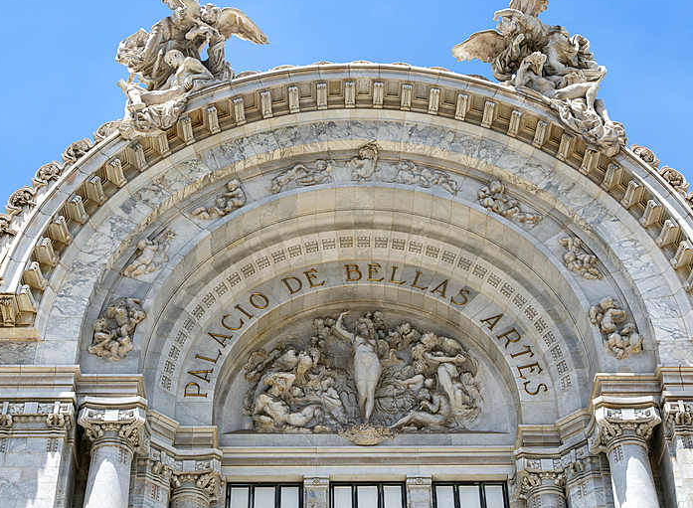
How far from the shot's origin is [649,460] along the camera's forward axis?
24952 mm

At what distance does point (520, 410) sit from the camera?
90.7ft

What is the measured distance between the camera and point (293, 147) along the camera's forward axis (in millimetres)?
29407

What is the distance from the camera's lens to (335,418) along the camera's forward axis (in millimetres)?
28343

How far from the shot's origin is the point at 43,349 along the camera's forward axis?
2551 centimetres

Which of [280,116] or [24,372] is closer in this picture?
[24,372]

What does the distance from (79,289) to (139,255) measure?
1.78 m

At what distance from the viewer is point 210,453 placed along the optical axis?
2641 centimetres

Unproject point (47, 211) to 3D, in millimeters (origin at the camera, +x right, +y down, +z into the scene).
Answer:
(-6707, -956, 26830)

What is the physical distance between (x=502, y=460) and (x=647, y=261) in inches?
224

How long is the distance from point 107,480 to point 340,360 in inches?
302

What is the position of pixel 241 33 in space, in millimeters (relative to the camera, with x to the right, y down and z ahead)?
(-2717, -5690, 30969)

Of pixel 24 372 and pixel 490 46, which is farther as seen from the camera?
pixel 490 46

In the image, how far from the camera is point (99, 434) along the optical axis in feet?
80.4

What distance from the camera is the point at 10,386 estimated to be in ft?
81.6

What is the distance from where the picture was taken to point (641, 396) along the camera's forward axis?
995 inches

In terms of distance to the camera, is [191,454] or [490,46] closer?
[191,454]

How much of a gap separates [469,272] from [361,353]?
11.0 feet

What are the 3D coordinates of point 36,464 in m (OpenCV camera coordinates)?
(-6.19, 4.21, 23.72)

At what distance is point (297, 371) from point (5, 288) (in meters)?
7.38

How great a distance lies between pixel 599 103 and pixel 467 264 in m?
5.08
